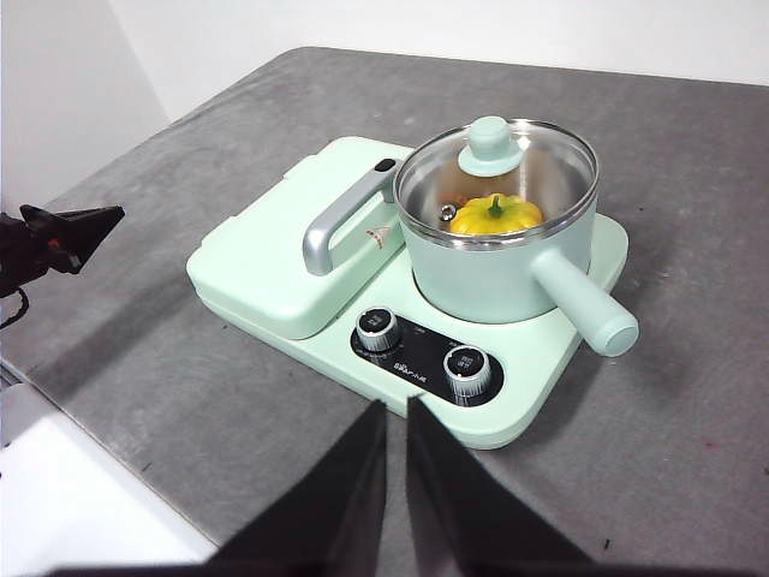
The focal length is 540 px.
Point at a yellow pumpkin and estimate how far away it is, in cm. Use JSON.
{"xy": [498, 213], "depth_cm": 44.2}
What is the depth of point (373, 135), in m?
0.80
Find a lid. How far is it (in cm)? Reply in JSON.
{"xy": [532, 161], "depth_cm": 44.4}
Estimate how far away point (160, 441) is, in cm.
48.8
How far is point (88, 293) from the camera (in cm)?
66.3
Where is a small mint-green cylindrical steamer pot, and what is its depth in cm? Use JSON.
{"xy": [502, 277], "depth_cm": 39.6}
